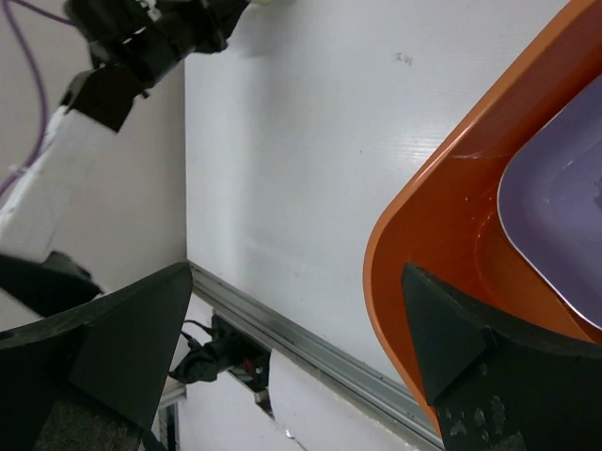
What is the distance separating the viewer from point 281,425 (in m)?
0.653

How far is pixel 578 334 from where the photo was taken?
0.972 feet

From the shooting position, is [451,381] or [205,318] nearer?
[451,381]

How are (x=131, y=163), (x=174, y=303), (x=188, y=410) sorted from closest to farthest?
(x=174, y=303)
(x=131, y=163)
(x=188, y=410)

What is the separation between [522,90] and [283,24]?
44.1 centimetres

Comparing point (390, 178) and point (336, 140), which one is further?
point (336, 140)

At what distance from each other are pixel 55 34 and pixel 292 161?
1.707ft

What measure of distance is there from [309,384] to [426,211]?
1.380 feet

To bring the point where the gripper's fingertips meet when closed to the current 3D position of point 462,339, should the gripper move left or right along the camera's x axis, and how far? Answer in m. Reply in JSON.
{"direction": "right", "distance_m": 0.043}

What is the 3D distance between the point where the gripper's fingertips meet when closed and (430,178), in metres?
0.117

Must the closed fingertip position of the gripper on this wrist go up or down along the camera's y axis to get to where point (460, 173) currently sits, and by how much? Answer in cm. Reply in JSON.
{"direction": "up", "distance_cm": 5.1}

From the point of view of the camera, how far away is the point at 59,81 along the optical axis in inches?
27.04

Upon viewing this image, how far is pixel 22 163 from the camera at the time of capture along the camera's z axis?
2.211 feet

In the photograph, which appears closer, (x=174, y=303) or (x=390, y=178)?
(x=174, y=303)

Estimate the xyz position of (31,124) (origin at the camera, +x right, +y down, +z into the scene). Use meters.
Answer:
(-0.513, -0.182, 0.673)

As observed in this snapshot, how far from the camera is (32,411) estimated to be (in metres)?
0.066

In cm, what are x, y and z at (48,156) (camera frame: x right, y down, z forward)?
(-28.8, -7.3, 40.2)

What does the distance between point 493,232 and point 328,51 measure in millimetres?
310

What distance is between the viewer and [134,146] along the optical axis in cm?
79.4

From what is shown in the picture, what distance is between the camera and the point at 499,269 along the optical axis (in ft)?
1.107

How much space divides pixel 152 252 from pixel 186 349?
0.318 m

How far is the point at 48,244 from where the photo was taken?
42.6 centimetres

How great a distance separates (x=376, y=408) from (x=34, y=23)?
2.790 feet

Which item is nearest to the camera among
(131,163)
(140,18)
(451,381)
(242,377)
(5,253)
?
(451,381)

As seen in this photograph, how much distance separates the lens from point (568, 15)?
16.1 centimetres

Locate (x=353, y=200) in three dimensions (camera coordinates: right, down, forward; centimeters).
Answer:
(5.6, -2.9, 47.7)

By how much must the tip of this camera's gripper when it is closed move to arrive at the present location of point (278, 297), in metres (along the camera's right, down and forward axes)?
(-0.046, 0.107, 0.475)
